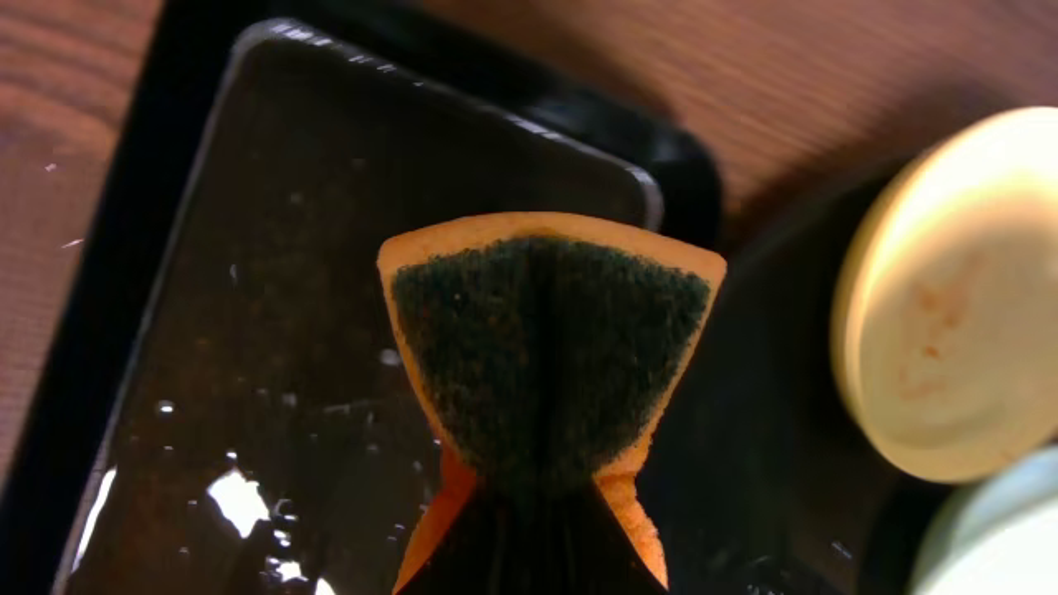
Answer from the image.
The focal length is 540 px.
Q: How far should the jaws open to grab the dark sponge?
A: approximately 43 millimetres
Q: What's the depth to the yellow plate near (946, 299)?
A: approximately 268 millimetres
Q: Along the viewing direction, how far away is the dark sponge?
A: approximately 80 millimetres
